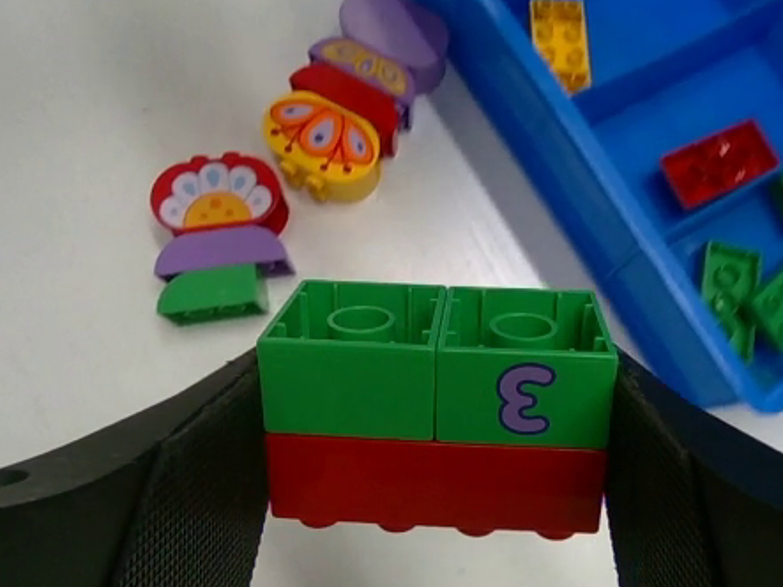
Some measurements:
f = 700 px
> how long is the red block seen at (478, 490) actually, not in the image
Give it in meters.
Around 0.062 m long.
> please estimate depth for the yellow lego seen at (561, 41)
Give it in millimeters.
Depth: 395 mm.
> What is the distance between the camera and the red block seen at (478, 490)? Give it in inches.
Estimated at 5.0 in.
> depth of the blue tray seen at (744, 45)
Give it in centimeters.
About 42.3 cm from the camera.
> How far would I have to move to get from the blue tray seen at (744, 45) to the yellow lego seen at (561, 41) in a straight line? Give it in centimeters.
Approximately 12.0 cm.
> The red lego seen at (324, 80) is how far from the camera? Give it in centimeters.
36.5 cm from the camera.
